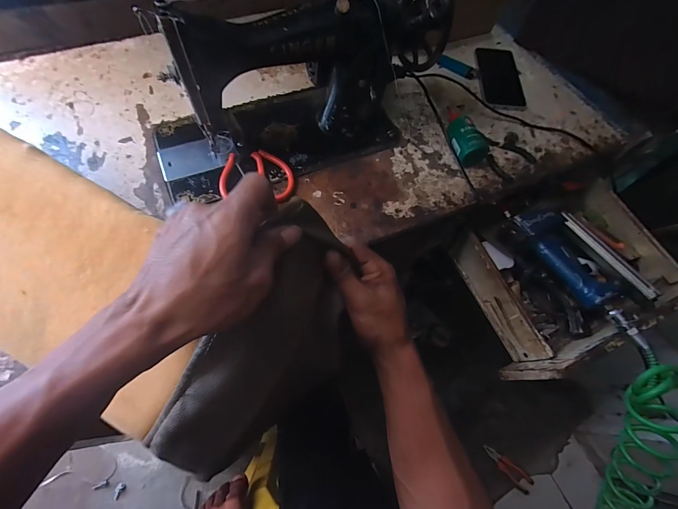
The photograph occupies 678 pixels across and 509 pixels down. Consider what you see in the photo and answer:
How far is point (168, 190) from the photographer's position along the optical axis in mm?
447

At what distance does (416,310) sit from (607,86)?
705 millimetres

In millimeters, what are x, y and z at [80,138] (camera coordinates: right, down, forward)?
(-401, -179, 477)

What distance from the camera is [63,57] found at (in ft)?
1.826

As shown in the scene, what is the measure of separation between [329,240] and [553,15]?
2.239 feet

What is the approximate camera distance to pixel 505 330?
0.526 metres

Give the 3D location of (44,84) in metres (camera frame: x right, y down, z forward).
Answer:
(-0.502, -0.290, 0.523)

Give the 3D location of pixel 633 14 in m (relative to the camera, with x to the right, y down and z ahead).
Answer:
(0.491, -0.400, 0.513)

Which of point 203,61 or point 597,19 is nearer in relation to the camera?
point 203,61

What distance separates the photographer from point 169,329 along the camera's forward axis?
0.576ft

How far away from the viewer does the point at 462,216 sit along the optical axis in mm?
527

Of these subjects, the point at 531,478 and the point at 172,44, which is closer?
the point at 172,44

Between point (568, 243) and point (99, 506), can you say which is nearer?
point (568, 243)

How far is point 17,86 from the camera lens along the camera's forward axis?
0.520m

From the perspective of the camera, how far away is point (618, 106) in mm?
552

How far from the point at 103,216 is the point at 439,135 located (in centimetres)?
48.8

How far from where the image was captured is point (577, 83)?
1.953 feet

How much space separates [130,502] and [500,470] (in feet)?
3.532

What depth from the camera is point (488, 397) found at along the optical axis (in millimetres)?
1050

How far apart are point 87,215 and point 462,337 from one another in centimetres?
111.8

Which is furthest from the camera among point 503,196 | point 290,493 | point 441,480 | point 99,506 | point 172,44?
point 99,506

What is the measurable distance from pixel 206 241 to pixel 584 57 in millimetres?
760

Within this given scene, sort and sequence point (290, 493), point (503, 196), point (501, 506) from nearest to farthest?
point (290, 493) < point (503, 196) < point (501, 506)
